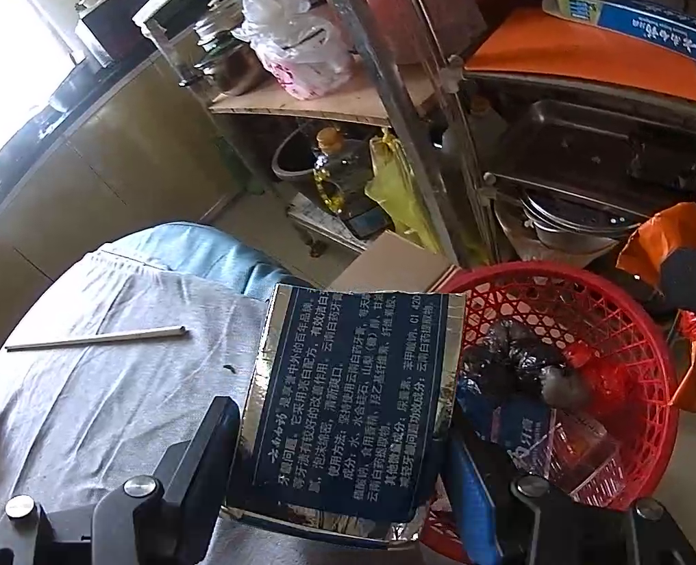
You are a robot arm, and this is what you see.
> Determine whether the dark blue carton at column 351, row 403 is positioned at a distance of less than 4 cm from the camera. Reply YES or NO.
NO.
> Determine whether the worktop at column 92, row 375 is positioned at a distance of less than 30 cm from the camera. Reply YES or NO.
NO.
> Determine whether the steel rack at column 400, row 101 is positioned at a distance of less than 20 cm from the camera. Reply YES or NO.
NO.
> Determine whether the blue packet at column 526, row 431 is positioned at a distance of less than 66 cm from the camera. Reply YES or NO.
YES.
